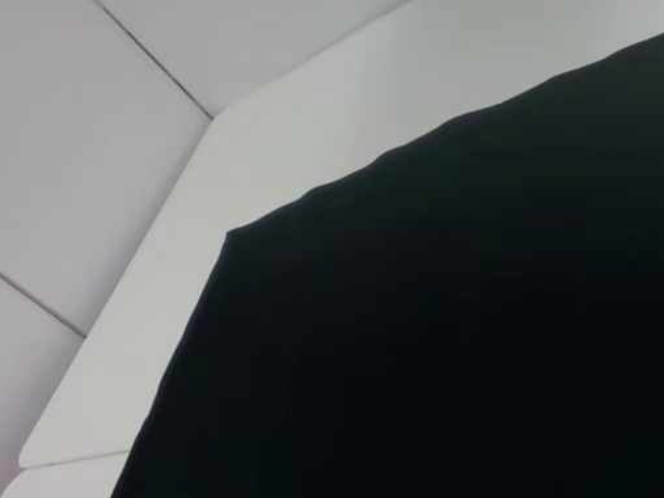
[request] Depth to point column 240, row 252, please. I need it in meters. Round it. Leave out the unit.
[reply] 0.79
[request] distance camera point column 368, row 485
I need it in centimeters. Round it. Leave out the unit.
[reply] 46
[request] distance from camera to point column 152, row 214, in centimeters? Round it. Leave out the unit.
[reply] 108
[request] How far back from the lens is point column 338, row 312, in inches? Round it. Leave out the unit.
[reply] 24
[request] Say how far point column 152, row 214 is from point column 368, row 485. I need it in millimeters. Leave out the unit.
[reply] 701
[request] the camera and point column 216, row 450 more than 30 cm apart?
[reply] Yes
